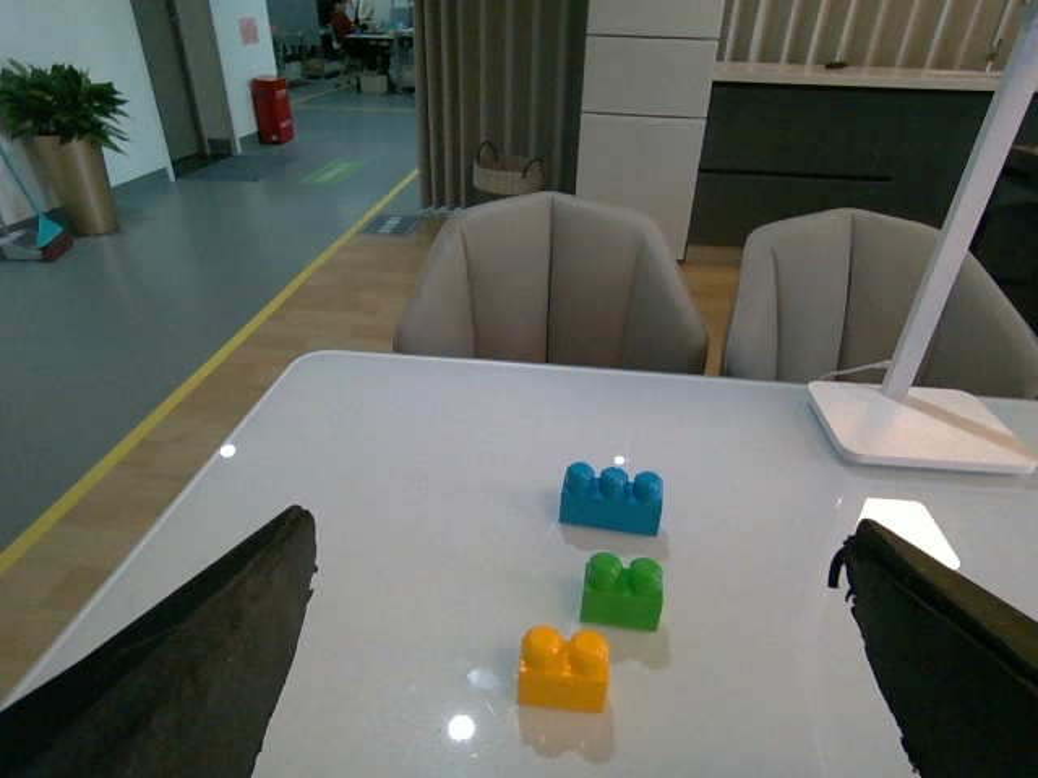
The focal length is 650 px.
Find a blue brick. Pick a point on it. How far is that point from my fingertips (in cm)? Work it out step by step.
Where the fingertips would meet: pixel (574, 534), depth ≈ 10.2 cm
Blue brick: pixel (613, 503), depth ≈ 59.6 cm
Forward = object depth - fingertip depth = 59.6 - 10.2 = 49.4 cm
Right of the fingertips ≈ 8.0 cm
Down from the fingertips ≈ 7.5 cm
Distance = √(forward² + right² + down²) = √(49.4² + 8.0² + 7.5²) = 50.6 cm
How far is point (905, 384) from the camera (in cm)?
79.5
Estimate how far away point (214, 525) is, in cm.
62.0
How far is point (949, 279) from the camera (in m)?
0.721
